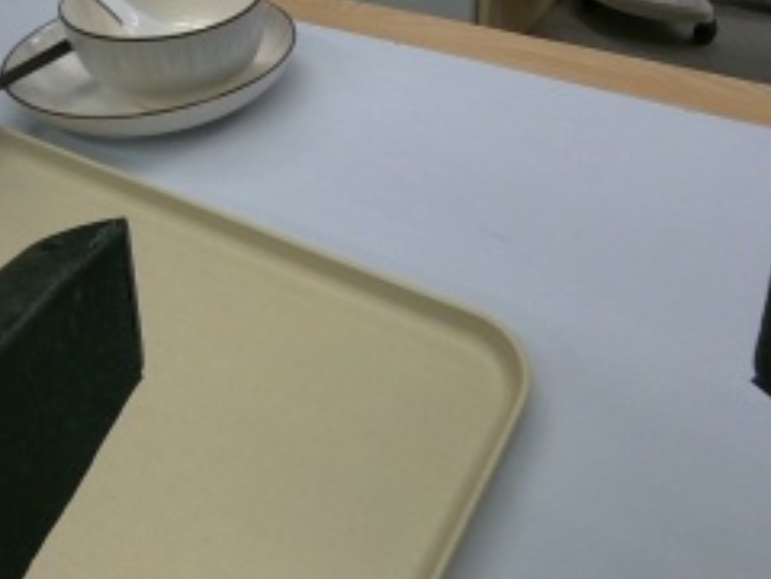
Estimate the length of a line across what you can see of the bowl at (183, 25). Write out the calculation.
True size ≈ 10.3 cm
Opposite edges: (68, 39), (263, 17)
Apparent size = √((263 − 68)² + (39 − 17)²) = 196 px
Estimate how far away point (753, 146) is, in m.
0.382
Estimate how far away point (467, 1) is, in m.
1.555
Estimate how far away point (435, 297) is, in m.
0.284
